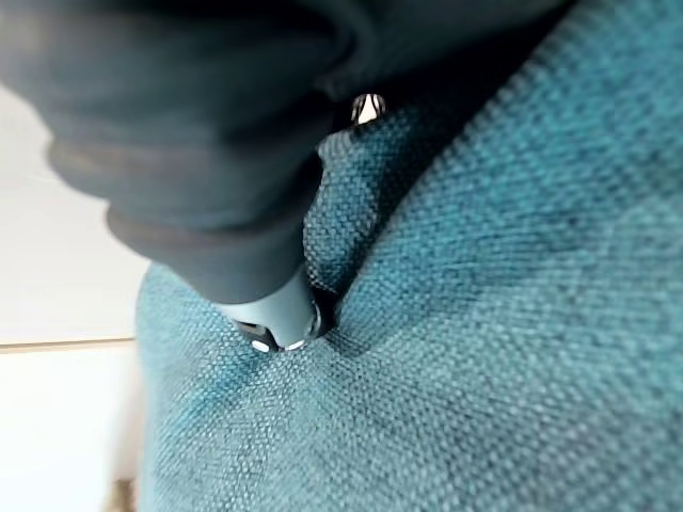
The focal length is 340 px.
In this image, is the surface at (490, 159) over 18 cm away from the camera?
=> Nope
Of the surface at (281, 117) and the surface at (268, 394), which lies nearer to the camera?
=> The surface at (281, 117)
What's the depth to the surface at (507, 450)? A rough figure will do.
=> 7 cm
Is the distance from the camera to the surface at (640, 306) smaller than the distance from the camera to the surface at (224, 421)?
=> Yep
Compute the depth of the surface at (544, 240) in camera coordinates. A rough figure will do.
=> 7 cm
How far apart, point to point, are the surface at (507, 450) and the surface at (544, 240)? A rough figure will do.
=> 5 cm
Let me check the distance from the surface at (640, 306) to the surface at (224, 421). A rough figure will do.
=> 12 cm
